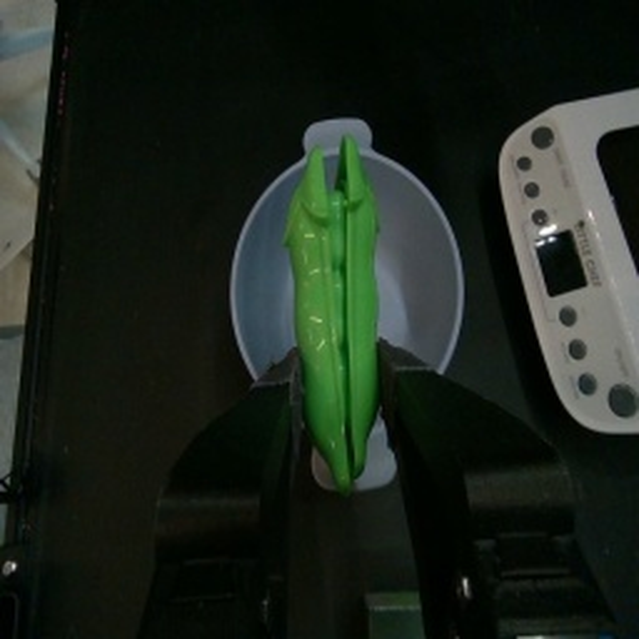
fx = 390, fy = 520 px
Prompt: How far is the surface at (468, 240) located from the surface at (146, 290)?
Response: Just about 21.1 centimeters.

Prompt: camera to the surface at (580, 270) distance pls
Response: It's about 21.8 centimeters away.

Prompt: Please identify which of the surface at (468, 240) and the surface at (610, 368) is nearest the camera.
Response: The closer one is the surface at (610, 368).

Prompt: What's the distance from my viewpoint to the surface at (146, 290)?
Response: I'd say 25.7 centimeters.

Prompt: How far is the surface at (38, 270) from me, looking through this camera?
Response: It's about 26.7 centimeters away.

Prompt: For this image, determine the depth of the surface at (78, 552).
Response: I'd say 21.8 centimeters.

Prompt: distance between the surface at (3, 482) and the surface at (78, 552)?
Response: Estimated: 5.7 centimeters.

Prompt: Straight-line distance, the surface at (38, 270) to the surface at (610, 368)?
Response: Approximately 35.5 centimeters.

